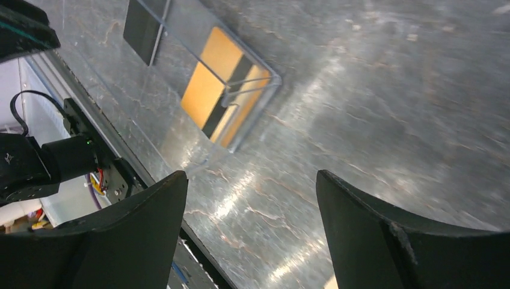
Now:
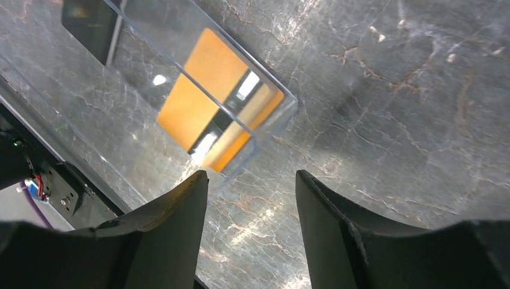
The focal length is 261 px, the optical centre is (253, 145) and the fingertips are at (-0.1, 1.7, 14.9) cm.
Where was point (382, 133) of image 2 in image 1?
[366, 109]
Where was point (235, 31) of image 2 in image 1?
[248, 34]
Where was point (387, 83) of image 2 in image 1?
[364, 64]
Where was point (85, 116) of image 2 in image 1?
[139, 116]
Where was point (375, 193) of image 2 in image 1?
[365, 166]
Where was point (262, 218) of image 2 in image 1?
[273, 199]
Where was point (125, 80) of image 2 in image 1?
[169, 83]
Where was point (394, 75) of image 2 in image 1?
[369, 57]
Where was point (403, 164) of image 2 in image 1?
[386, 136]
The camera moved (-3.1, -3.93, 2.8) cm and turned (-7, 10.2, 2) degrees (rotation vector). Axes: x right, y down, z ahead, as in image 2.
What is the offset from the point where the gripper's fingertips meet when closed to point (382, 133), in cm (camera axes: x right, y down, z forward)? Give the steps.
In image 1: (366, 109)
Lens distortion: small
Corrected for the turn = (366, 109) rotated by (7, -10.2, -2) degrees = (314, 76)
Disparity in x = 314 - 382 = -68 px
Pixels from centre = 314 - 253 = 61 px
Depth = (focal length * move right - pixels from centre * move ahead) / disparity = (261 * (-3.1) - 61 * 2.8) / (-68) = (-809.1 - 170.8) / (-68) = -979.9 / (-68) = 14.4 cm
Right of the camera = (x - centre x) * depth / focal length = (382 - 253) * 14.4 / 261 = 7.1 cm
Down from the camera = (y - centre y) * depth / focal length = (133 - 145) * 14.4 / 261 = -0.7 cm
Offset = (right, down, depth) - fingertips = (7.1, -0.7, 14.4) - (-0.1, 1.7, 14.9) = (7.2, -2.4, -0.5) cm
Would closing now pinch that exact spot? no
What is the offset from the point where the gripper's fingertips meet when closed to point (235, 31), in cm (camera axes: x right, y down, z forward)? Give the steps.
In image 1: (248, 34)
Lens distortion: small
Corrected for the turn = (248, 34) rotated by (7, -10.2, -2) degrees = (194, -8)
Disparity in x = 194 - 235 = -41 px
Pixels from centre = 194 - 253 = -59 px
Depth = (focal length * move right - pixels from centre * move ahead) / disparity = (261 * (-3.1) - (-59) * 2.8) / (-41) = (-809.1 - (-165.2)) / (-41) = -643.9 / (-41) = 15.7 cm
Right of the camera = (x - centre x) * depth / focal length = (235 - 253) * 15.7 / 261 = -1.1 cm
Down from the camera = (y - centre y) * depth / focal length = (31 - 145) * 15.7 / 261 = -6.9 cm
Offset = (right, down, depth) - fingertips = (-1.1, -6.9, 15.7) - (-0.1, 1.7, 14.9) = (-1.0, -8.6, 0.8) cm
Would closing now pinch that exact spot? no
